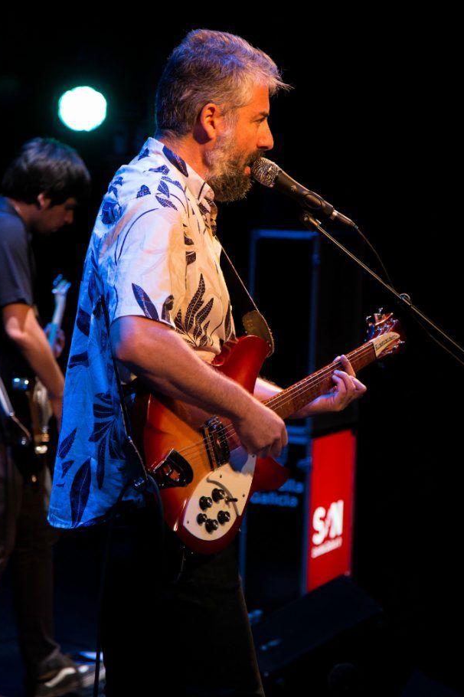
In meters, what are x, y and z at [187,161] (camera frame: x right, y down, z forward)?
(-0.10, -0.45, 2.04)

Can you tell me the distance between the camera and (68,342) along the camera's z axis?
6.04m

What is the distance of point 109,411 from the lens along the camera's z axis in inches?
73.3

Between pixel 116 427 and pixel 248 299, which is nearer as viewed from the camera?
pixel 116 427

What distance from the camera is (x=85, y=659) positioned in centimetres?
393

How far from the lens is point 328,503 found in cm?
448

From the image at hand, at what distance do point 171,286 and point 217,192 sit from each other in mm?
475

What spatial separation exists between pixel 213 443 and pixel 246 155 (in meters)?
0.72

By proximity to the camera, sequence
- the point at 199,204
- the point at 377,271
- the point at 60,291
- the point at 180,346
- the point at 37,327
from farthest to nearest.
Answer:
the point at 377,271 > the point at 60,291 > the point at 37,327 > the point at 199,204 > the point at 180,346

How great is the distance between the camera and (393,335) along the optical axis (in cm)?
267

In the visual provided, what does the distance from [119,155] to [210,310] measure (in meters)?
3.36

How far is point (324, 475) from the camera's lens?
4430mm

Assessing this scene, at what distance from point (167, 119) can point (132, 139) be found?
308cm

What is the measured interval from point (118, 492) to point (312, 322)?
2.55m

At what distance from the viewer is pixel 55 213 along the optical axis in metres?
3.57

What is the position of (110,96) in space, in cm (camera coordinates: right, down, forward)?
(-71, -147, 505)

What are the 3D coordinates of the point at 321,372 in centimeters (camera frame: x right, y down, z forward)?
(25, 7, 237)

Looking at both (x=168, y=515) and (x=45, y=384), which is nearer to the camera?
(x=168, y=515)

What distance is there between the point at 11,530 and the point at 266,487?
149cm

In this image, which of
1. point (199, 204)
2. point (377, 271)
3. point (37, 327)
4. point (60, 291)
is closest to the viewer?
point (199, 204)

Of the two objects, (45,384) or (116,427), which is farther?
(45,384)

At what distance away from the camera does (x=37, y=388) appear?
344 centimetres

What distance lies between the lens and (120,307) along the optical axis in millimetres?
1707
